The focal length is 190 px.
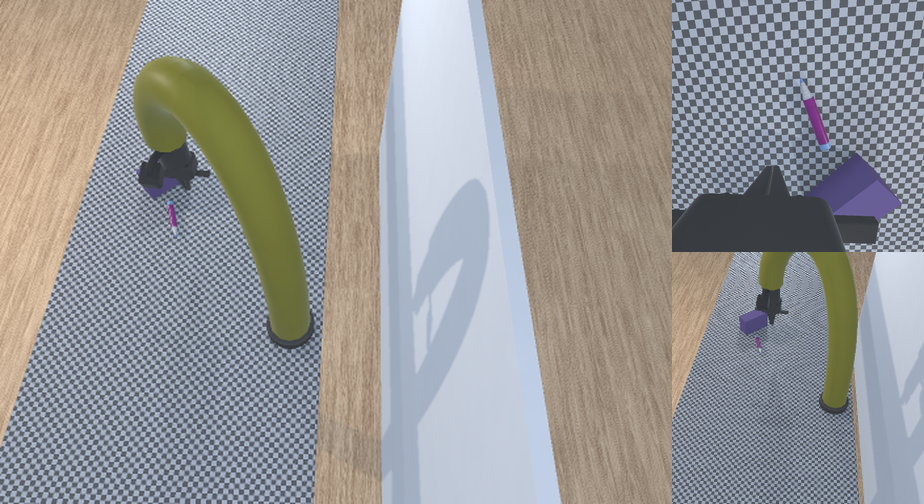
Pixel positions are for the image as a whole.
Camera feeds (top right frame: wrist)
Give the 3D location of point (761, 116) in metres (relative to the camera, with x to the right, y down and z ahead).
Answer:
(-0.044, -0.011, 0.224)

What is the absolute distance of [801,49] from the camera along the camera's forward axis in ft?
0.665

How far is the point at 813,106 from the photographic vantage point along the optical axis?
0.209 meters

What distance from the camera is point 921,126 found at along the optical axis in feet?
0.771

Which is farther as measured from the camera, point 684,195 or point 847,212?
point 684,195

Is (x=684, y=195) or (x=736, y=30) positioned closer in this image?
(x=736, y=30)

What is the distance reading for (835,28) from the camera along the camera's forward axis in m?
0.198

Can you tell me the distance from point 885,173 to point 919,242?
0.136m

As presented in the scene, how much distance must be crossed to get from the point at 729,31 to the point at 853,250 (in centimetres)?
35.0

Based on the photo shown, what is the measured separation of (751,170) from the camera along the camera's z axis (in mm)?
247

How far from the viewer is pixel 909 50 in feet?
0.681

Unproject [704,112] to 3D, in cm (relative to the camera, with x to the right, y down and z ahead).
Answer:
(-11.5, -1.6, 22.0)

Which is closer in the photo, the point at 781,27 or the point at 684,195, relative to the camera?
the point at 781,27

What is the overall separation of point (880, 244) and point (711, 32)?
36.9 cm

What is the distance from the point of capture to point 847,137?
23.6 cm

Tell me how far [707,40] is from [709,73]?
35mm

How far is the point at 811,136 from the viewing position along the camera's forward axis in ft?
0.768
